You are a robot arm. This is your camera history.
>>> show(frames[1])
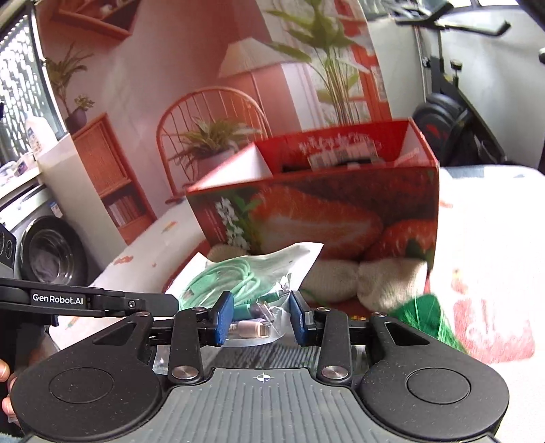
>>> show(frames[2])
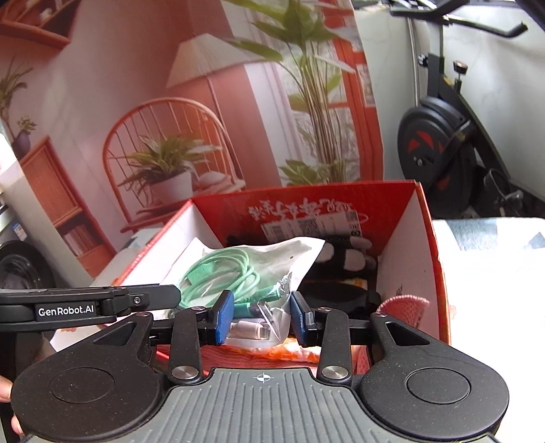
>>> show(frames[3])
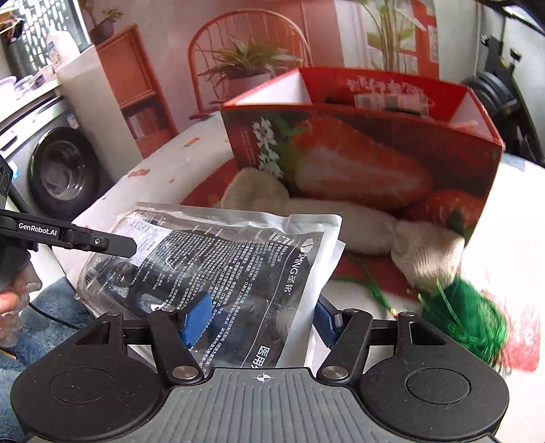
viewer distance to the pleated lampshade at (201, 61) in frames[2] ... 58.1 centimetres
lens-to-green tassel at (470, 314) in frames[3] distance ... 13.0 centimetres
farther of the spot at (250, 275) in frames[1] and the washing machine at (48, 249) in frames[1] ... the washing machine at (48, 249) in frames[1]
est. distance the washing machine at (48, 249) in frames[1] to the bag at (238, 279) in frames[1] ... 155.3 centimetres
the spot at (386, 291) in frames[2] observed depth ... 24.7 centimetres
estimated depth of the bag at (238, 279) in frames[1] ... 17.9 centimetres
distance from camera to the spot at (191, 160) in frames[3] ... 49.2 centimetres
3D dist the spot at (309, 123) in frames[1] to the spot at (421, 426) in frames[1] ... 97.1 centimetres
